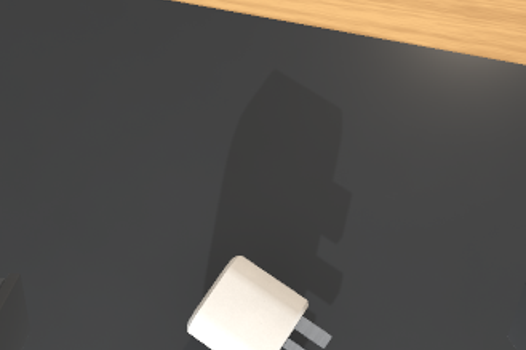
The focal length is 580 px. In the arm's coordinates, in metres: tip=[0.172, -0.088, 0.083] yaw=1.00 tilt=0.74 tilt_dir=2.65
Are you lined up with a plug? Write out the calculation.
Plug: at (255, 322)
Going straight down, the gripper lands at: (271, 330)
Error right in the image: about -0.007 m
Error up in the image: about 0.003 m
Image right, in the arm's axes = (cos(yaw), sin(yaw)) = (cos(1.00), sin(1.00)) = (0.540, 0.841)
Image up, in the arm's axes = (-sin(yaw), cos(yaw)) = (-0.841, 0.540)
Move = error right * image right + error up * image up = -0.007 * (0.540, 0.841) + 0.003 * (-0.841, 0.540) = (-0.006, -0.004) m
Goal = tip + move = (0.172, -0.088) + (-0.006, -0.004) = (0.166, -0.092) m
Length of the move = sqrt((-0.006)^2 + (-0.004)^2) = 0.007 m
Lined up (within 0.02 m)? 0.007 < 0.02, so yes
